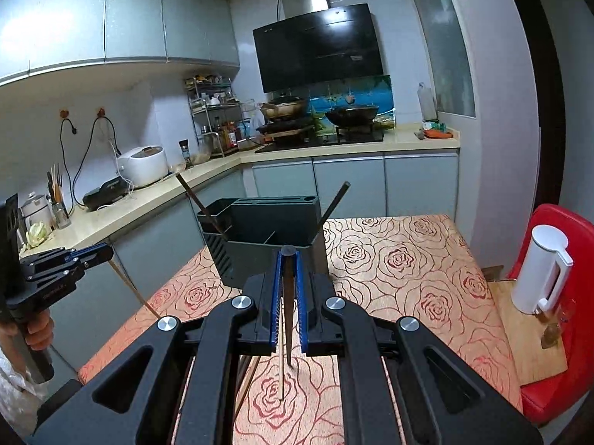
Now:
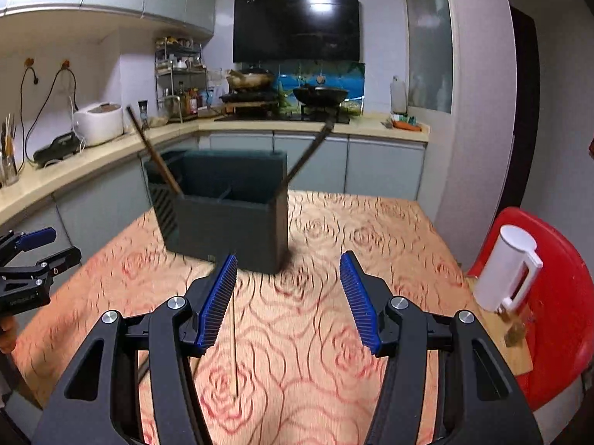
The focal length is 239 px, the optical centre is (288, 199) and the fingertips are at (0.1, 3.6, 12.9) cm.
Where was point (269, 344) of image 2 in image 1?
[311, 358]
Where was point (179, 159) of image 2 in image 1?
[227, 209]
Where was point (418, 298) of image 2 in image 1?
[442, 313]
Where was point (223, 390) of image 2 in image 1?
[271, 395]
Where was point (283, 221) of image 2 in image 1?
[322, 255]
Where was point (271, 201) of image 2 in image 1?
[309, 241]
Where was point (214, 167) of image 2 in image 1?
[258, 214]
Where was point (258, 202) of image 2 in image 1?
[298, 244]
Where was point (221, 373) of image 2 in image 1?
[271, 382]
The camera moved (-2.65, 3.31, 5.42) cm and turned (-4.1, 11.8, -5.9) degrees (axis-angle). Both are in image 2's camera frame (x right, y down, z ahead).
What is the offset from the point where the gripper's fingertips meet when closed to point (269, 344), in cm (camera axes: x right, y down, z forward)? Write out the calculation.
In image 1: (311, 358)
Lens distortion: too large to triangulate
Depth by eye ≈ 22.7 cm
Right of the camera ≈ -2.1 cm
Down from the camera ≈ 16.0 cm
Offset = (right, down, depth) − fingertips = (-2.1, 16.0, 22.7) − (0.1, 3.6, 12.9) = (-2.2, 12.4, 9.8) cm
Is that point where the fingertips would close? no
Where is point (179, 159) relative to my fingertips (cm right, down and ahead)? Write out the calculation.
In image 1: (227, 209)
Lens distortion: too large to triangulate
Depth by eye ≈ 32.0 cm
Right of the camera ≈ -16.0 cm
Down from the camera ≈ -5.9 cm
Offset = (right, down, depth) − fingertips = (-16.0, -5.9, 32.0) − (0.1, 3.6, 12.9) = (-16.1, -9.5, 19.1) cm
Is that point where the fingertips would close? no
